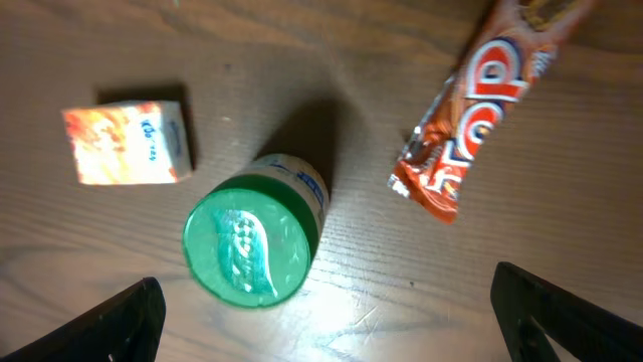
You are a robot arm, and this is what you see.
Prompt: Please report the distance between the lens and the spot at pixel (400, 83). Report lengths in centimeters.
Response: 20.3 cm.

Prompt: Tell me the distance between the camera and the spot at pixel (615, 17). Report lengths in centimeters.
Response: 17.9 cm.

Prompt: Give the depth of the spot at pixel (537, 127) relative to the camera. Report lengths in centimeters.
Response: 19.9 cm.

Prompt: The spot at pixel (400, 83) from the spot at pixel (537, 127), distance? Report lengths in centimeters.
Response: 8.8 cm.

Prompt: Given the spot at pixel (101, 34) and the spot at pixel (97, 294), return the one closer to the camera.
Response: The spot at pixel (101, 34).

